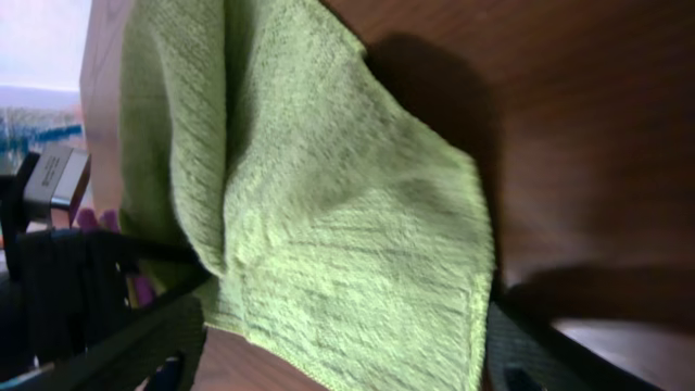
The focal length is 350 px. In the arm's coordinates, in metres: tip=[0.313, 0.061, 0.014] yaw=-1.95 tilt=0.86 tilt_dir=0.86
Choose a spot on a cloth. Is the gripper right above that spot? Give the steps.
Cloth: at (288, 174)
Where the gripper would land: (404, 294)
Error right in the image: about -0.056 m
Error up in the image: about 0.033 m
Image right, in the arm's axes = (cos(yaw), sin(yaw)) = (cos(-1.95), sin(-1.95)) = (-0.370, -0.929)
Image up, in the arm's axes = (-sin(yaw), cos(yaw)) = (0.929, -0.370)
Move = error right * image right + error up * image up = -0.056 * (-0.370, -0.929) + 0.033 * (0.929, -0.370) = (0.051, 0.040) m
Target = tip + move = (0.313, 0.061) + (0.051, 0.040) = (0.364, 0.101) m
Length of the move = sqrt(0.051^2 + 0.040^2) = 0.065 m
Lined up (within 0.02 m)? 0.065 >= 0.02, so no
